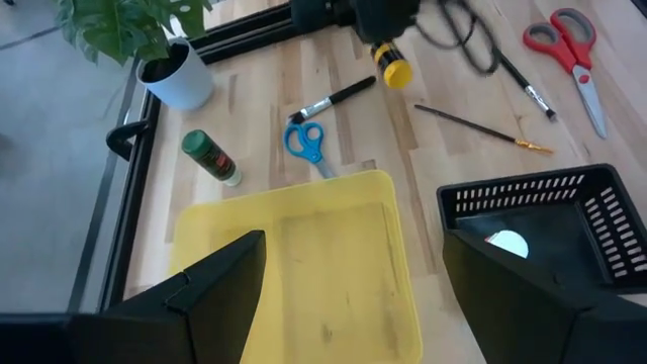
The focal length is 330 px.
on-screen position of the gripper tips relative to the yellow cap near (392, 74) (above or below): below
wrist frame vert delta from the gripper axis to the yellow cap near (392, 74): 47 mm up
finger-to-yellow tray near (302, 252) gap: 294 mm
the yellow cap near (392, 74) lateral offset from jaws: 67 mm to the right
